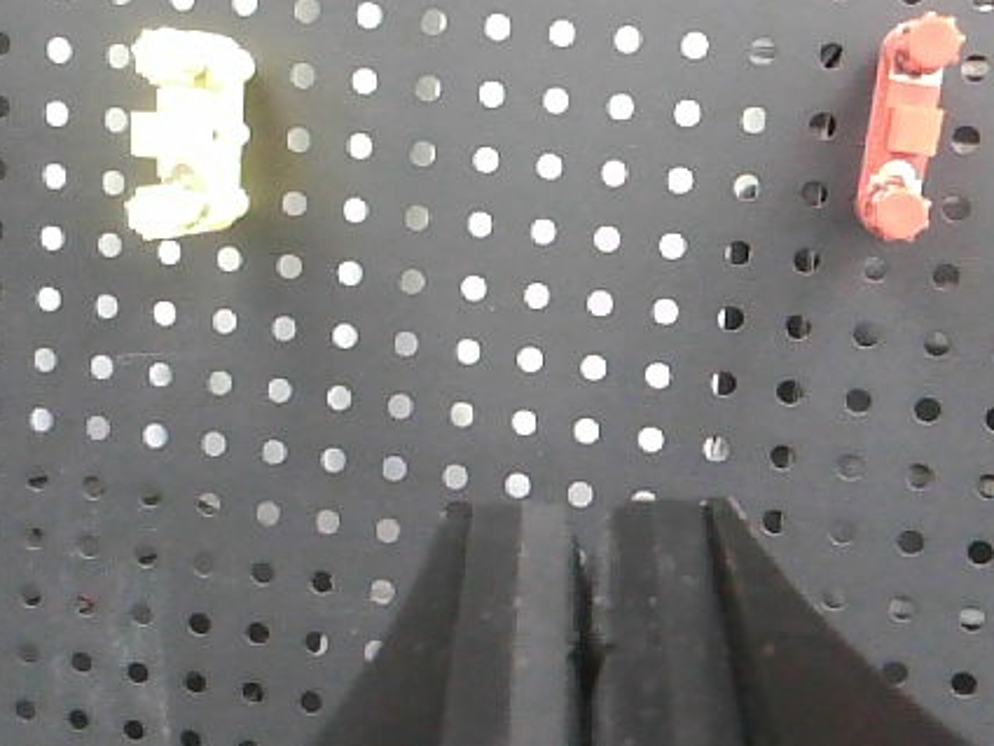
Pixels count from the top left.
So how long's the slim red fitting?
(a) 0.005 m
(b) 0.011 m
(c) 0.049 m
(d) 0.023 m
c
How much is the distance from the yellow switch to the slim red fitting?
(a) 0.090 m
(b) 0.027 m
(c) 0.049 m
(d) 0.164 m
d
Camera-to-yellow switch range?
(a) 0.274 m
(b) 0.698 m
(c) 0.437 m
a
The slim red fitting — depth?
(a) 0.254 m
(b) 0.127 m
a
